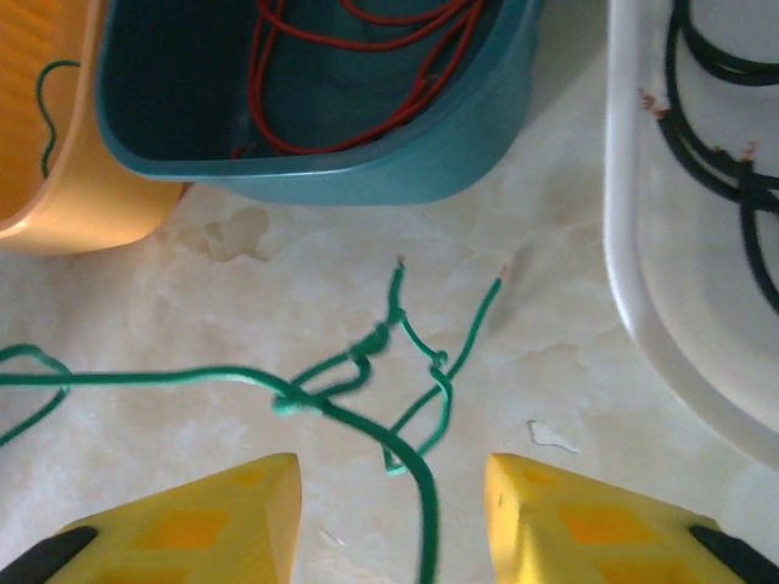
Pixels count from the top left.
which side of the image does the white tray at (x=694, y=309) need to move toward to line up with the gripper?
[1] right
[2] left
=> 2
Is the orange tray at (x=90, y=206) to the left or right of the white tray at (x=694, y=309) in the image?
[1] right
[2] left
=> 2
with the orange tray at (x=90, y=206) as reference, is the white tray at (x=694, y=309) up or down in the image
[1] down
[2] up
=> 1
Using the white tray at (x=694, y=309) as the baseline, is the orange tray at (x=90, y=206) farther from the camera or closer to it?
[1] farther
[2] closer
=> 1
